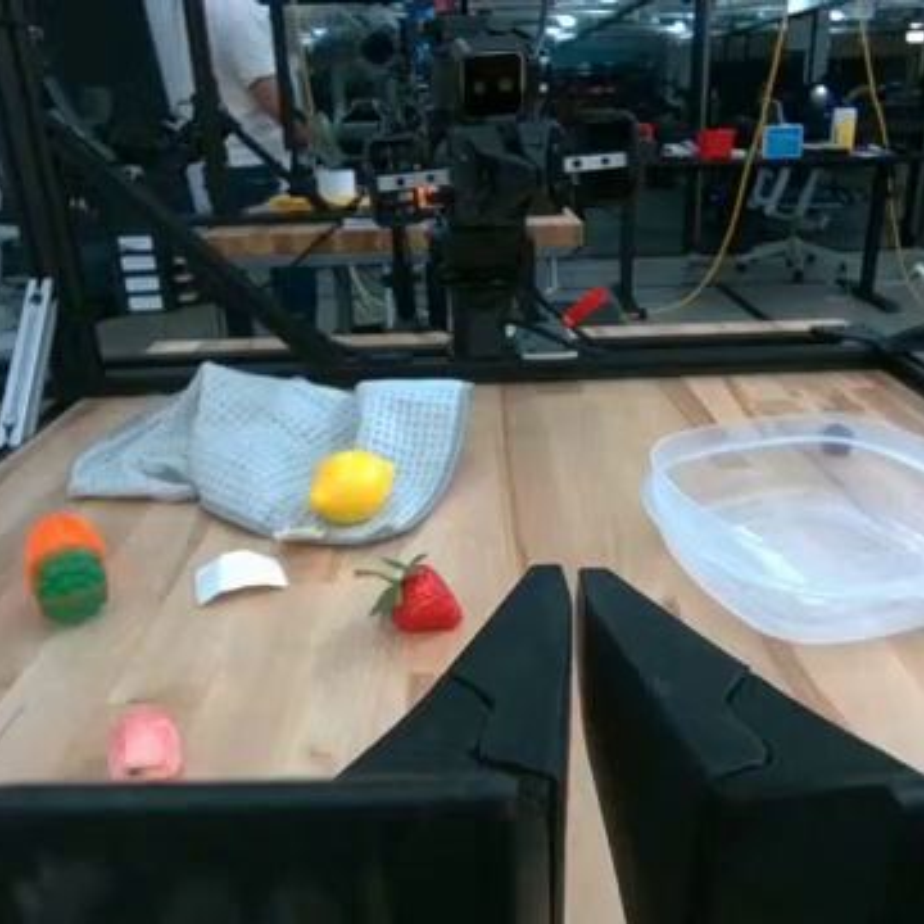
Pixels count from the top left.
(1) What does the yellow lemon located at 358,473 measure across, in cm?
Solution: 4.2 cm
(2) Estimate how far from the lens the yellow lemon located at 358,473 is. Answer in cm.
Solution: 49.3 cm
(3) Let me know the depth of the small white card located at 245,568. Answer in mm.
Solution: 449 mm
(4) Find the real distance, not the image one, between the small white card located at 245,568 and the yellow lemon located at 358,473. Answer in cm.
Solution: 8.5 cm
